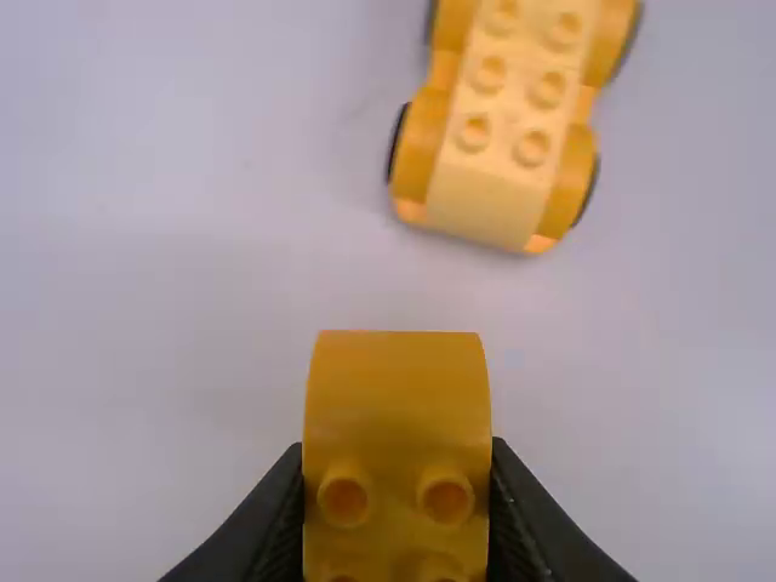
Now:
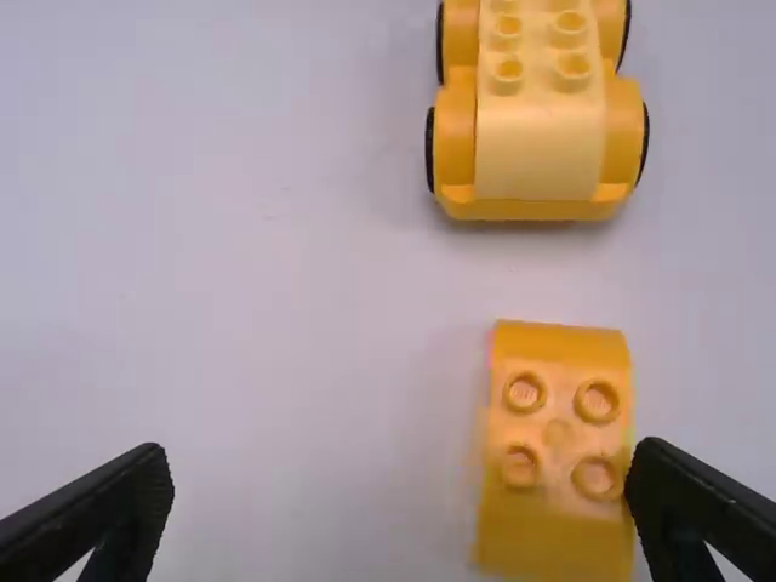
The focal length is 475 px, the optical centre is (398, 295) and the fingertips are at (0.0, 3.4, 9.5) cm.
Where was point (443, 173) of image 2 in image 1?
[398, 183]
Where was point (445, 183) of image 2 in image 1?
[397, 195]
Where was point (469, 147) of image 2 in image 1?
[427, 169]
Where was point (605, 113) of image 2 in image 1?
[551, 186]
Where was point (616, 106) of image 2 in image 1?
[566, 169]
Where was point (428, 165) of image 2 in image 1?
[389, 161]
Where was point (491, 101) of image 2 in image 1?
[453, 152]
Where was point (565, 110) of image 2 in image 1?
[516, 184]
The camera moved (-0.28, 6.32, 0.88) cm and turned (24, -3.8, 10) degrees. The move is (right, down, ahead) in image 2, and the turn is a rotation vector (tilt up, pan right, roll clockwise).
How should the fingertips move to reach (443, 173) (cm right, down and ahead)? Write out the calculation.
In image 1: (398, 183)
Lens distortion: small
Without the rotation = (398, 183) rotated by (-24, 3.8, -10) degrees = (428, 383)
Parallax in y = 383 - 173 = 210 px
Pixels from centre = 383 - 295 = 88 px
Depth = (focal length * move down - pixels from centre * move ahead) / parallax = (475 * 6.32 - 88 * 0.88) / 210 = (3002 - 77.44) / 210 = 2924.56 / 210 = 13.9 cm
Right of the camera = (x - centre x) * depth / focal length = (443 - 398) * 13.9 / 475 = 1.3 cm
Down from the camera = (y - centre y) * depth / focal length = (173 - 295) * 13.9 / 475 = -3.6 cm
Offset = (right, down, depth) - fingertips = (1.3, -3.6, 13.9) - (0.0, 3.4, 9.5) = (1.3, -7.0, 4.4) cm
Between the fingers? no
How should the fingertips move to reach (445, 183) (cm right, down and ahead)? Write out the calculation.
In image 1: (397, 195)
Lens distortion: small
Without the rotation = (397, 195) rotated by (-24, 3.8, -10) degrees = (429, 395)
Parallax in y = 395 - 183 = 212 px
Pixels from centre = 395 - 295 = 100 px
Depth = (focal length * move down - pixels from centre * move ahead) / parallax = (475 * 6.32 - 100 * 0.88) / 212 = (3002 - 88) / 212 = 2914 / 212 = 13.7 cm
Right of the camera = (x - centre x) * depth / focal length = (445 - 398) * 13.7 / 475 = 1.4 cm
Down from the camera = (y - centre y) * depth / focal length = (183 - 295) * 13.7 / 475 = -3.2 cm
Offset = (right, down, depth) - fingertips = (1.4, -3.2, 13.7) - (0.0, 3.4, 9.5) = (1.4, -6.6, 4.2) cm
Between the fingers? no
